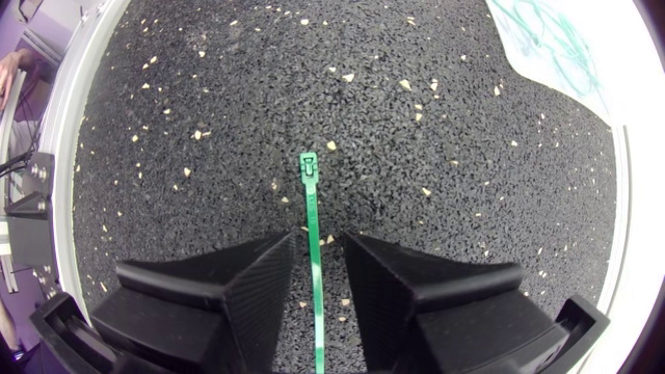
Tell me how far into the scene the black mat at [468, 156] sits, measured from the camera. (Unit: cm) around 11.5 cm
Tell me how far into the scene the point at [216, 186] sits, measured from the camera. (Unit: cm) around 11.9 cm
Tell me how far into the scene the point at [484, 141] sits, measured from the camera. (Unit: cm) around 11.6 cm
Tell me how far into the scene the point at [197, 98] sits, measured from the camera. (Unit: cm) around 12.3 cm
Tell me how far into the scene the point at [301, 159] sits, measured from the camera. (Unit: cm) around 11.5 cm
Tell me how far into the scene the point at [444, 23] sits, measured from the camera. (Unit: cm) around 12.3 cm
